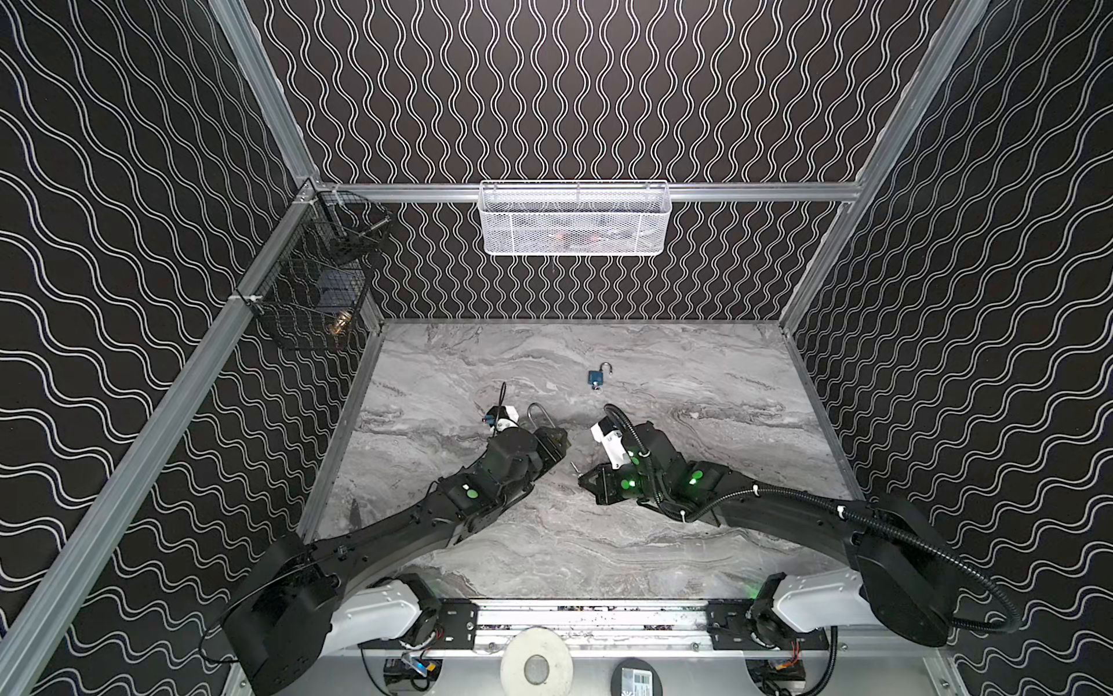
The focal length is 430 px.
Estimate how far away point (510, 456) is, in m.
0.611
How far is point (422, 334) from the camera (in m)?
1.206
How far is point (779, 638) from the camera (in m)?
0.657
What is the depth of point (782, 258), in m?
1.108
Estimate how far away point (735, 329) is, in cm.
121.2
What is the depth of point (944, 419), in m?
0.744
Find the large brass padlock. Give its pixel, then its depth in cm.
(528, 418), 105.7 cm
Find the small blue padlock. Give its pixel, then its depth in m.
(595, 379), 1.090 m
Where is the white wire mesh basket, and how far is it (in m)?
(544, 220), 0.616 m
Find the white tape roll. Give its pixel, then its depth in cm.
(544, 642), 73.8 cm
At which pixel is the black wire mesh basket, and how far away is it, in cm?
(313, 295), 93.6 cm
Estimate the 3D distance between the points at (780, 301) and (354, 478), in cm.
117.9
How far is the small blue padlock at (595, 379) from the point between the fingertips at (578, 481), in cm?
33.5
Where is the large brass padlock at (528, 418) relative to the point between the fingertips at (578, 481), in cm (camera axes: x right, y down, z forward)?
-11.3, -9.0, 24.1
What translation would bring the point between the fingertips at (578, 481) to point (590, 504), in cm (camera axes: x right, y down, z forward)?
2.9, 7.2, 8.8
